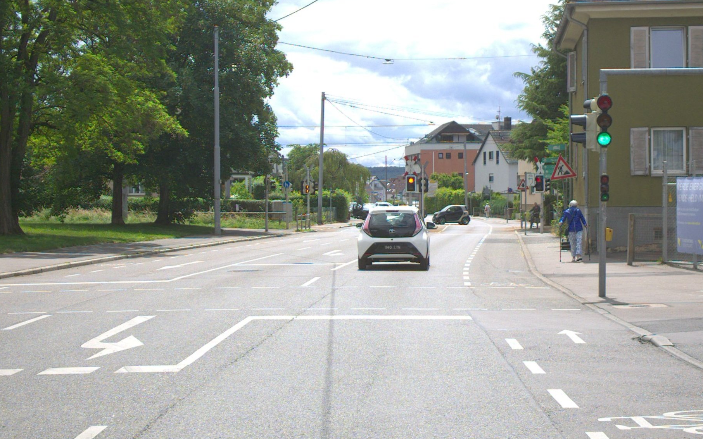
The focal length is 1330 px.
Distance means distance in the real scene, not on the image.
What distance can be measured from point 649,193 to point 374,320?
782 inches

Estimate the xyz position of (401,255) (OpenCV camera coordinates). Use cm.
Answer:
(114, 80, 2991)

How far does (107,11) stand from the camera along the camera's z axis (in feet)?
152

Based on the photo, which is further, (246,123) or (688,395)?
(246,123)

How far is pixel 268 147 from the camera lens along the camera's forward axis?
67255 millimetres

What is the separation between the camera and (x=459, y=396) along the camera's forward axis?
36.0ft

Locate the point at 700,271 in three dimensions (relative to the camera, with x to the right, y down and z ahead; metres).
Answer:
(7.77, 1.15, 29.55)

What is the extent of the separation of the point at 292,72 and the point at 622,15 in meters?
38.0

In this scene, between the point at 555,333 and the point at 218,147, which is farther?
the point at 218,147

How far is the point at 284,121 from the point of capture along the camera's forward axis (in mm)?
74394

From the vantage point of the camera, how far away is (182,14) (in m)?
46.8

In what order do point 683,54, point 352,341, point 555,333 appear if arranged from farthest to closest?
point 683,54
point 555,333
point 352,341

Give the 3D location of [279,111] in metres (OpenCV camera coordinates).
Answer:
(-3.86, -5.77, 71.39)

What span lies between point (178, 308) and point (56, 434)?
11.4 meters

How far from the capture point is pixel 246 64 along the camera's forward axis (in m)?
68.2

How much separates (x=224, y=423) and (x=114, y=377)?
3.04 metres

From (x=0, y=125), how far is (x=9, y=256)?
612 centimetres

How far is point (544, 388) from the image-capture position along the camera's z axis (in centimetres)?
1129

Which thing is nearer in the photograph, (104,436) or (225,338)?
(104,436)

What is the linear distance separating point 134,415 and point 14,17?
3728 cm

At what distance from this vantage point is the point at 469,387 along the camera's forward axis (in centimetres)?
1150

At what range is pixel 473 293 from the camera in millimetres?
23830

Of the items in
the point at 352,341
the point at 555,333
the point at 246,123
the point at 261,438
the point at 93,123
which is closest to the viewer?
the point at 261,438
